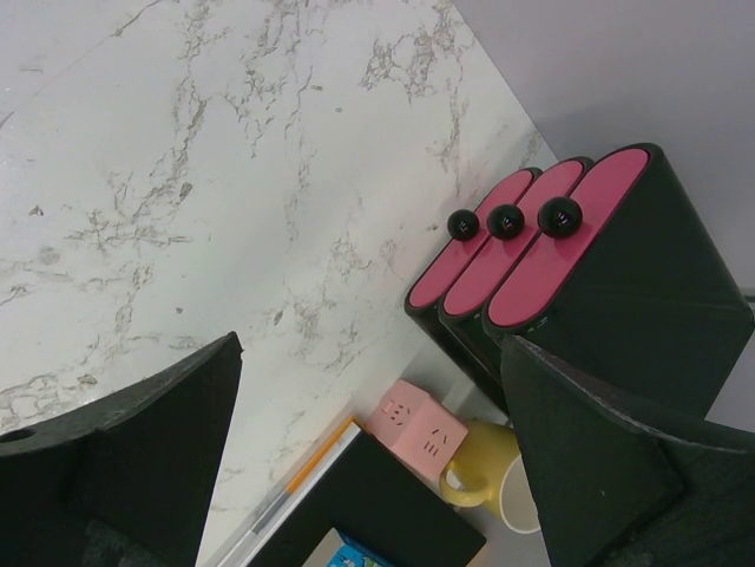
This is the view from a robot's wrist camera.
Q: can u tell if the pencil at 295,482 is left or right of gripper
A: Easy: left.
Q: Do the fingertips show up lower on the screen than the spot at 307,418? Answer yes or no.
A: No.
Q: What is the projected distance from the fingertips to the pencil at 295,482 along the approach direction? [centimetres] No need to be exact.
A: Approximately 5 cm.
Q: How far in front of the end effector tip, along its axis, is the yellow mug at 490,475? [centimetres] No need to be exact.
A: Estimated 5 cm.
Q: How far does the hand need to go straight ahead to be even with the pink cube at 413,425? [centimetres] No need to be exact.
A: 9 cm more.
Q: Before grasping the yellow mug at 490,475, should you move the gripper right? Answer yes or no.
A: yes
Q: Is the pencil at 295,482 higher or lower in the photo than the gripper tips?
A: The pencil at 295,482 is lower in the photo.
